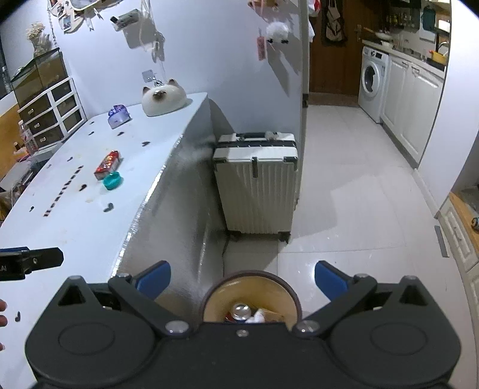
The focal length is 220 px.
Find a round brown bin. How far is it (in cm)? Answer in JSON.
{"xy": [278, 287], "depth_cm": 54.2}
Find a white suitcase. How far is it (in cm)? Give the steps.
Position in the image: (257, 185)
Edge pixels: (216, 185), (296, 187)
Span in pixels = sqrt((296 - 216)**2 + (187 - 185)**2) = 80 px
True span ~ 34.0 cm
Distance = focal length * true span / span in pixels = 220 * 34.0 / 80 = 93.5 cm
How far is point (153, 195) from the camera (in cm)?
44.7
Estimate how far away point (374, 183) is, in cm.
144.1
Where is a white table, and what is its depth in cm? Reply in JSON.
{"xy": [75, 209], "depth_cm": 43.6}
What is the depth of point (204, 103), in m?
0.804
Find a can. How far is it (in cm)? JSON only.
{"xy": [241, 311], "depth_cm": 60.0}
